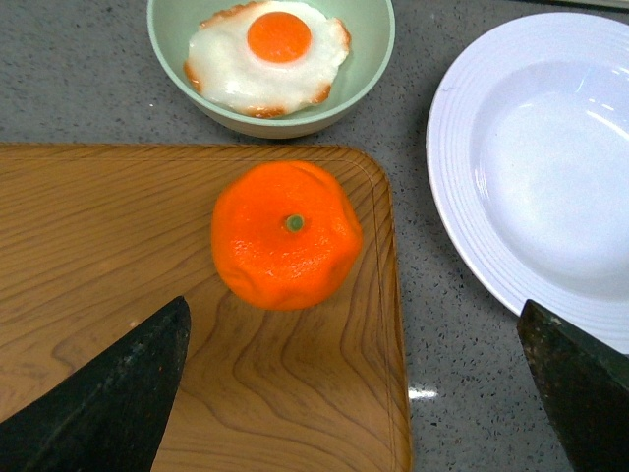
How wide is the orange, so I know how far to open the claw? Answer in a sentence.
Width-wise, the orange comes in at 6.9 cm.
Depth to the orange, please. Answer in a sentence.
The camera sees the orange at a depth of 17.1 cm.
